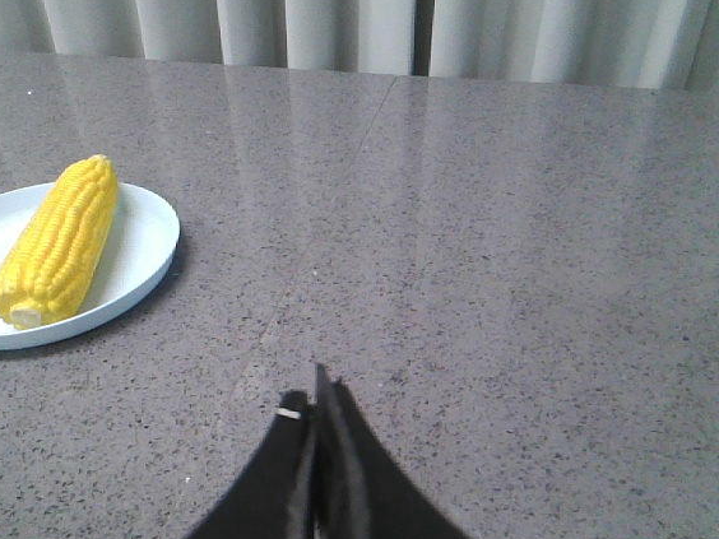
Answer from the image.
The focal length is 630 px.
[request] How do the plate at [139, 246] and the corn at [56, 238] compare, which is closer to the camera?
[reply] the corn
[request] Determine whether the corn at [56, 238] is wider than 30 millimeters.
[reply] yes
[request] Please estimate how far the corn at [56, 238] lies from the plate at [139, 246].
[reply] 2.7 inches
